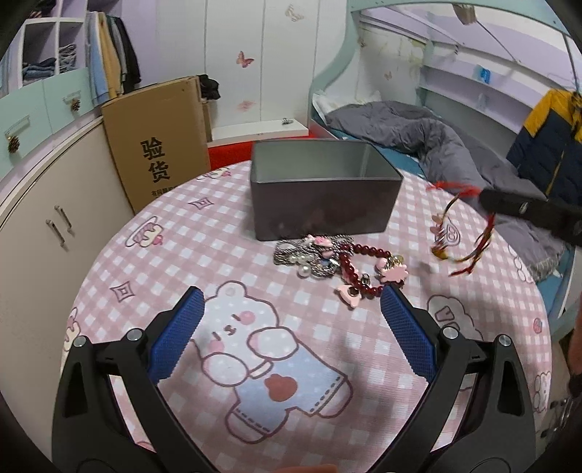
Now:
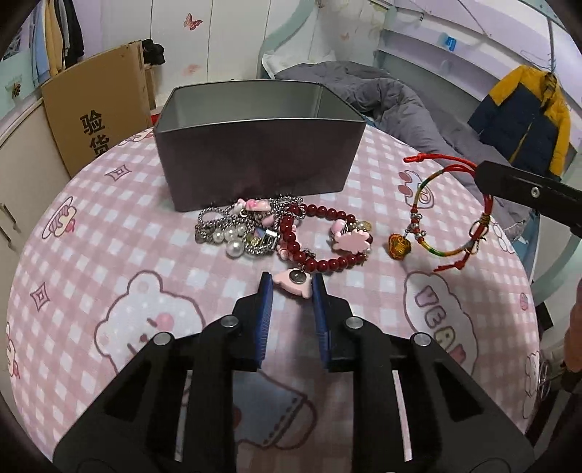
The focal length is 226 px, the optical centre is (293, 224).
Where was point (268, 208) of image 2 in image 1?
[330, 245]
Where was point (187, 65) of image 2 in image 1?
[241, 101]
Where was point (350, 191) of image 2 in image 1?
[390, 231]
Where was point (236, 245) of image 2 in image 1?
[306, 268]
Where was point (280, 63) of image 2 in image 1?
[329, 104]
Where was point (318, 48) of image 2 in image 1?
[364, 87]
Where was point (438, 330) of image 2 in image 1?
hidden
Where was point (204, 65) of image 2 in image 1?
[257, 103]
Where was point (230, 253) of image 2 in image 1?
[301, 273]
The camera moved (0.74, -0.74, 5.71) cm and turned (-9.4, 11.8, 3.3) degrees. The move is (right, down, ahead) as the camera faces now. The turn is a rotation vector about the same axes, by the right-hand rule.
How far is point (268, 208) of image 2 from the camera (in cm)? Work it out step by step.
In image 1: (330, 245)
Lens distortion: small
Corrected for the turn = (330, 245) rotated by (9.4, -11.8, -3.3) degrees = (283, 207)
Disparity in x = 283 - 268 = 15 px
Pixels from centre = 283 - 293 = -10 px
Depth = (focal length * move right - pixels from centre * move ahead) / disparity = (226 * 0.74 - (-10) * 5.71) / 15 = (167.24 - (-57.1)) / 15 = 224.34 / 15 = 15.0 cm
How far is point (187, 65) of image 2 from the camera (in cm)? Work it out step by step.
In image 1: (241, 101)
Lens distortion: too large to triangulate
Depth: about 111.1 cm
